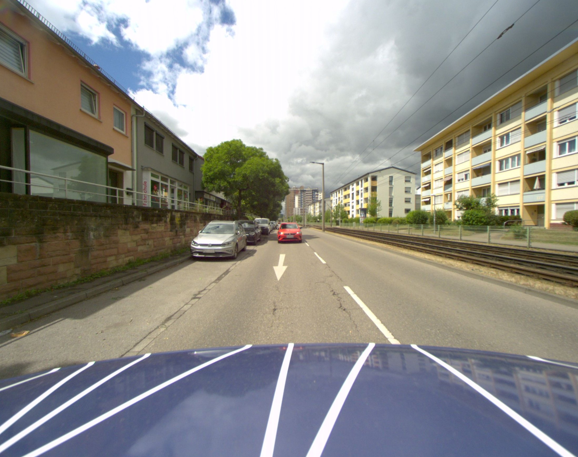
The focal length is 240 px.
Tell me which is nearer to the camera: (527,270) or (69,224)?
(69,224)

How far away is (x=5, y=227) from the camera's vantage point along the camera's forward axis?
4.06m

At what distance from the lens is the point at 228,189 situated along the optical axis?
1864 cm

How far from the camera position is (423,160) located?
43.7 meters

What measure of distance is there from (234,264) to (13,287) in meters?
5.91

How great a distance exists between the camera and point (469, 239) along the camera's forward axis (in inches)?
720

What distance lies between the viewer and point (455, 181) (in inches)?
1339

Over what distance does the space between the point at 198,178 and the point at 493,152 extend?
32.5 meters

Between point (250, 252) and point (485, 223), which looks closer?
point (250, 252)

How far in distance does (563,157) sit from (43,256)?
31915mm

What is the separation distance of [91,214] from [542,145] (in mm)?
32291

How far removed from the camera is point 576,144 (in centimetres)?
1856

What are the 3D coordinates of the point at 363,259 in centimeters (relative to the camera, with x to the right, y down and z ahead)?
(301, 122, 961)

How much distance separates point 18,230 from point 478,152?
40.0 meters

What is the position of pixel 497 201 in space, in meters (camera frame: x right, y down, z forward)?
(21.51, -2.80, 24.32)

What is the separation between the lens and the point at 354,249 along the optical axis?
12.6 metres

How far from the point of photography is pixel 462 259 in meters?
9.28

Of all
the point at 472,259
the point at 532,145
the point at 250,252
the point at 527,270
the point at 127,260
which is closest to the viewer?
the point at 127,260

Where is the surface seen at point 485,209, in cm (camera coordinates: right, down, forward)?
(2046, -198, 2463)

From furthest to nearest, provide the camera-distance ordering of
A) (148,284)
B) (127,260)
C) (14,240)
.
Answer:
1. (127,260)
2. (148,284)
3. (14,240)

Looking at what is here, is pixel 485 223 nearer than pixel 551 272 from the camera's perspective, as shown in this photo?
No

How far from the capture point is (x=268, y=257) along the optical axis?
11.1 meters

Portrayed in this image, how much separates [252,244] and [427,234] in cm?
1910
